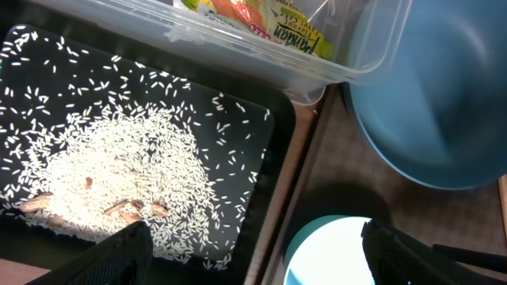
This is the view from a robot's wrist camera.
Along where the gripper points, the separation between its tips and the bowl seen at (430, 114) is 7 in.
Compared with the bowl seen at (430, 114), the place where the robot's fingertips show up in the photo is lower.
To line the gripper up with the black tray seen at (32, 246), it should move 7 in to the left and 4 in down.
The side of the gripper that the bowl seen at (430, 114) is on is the right.
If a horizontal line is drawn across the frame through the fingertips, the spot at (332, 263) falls below it.
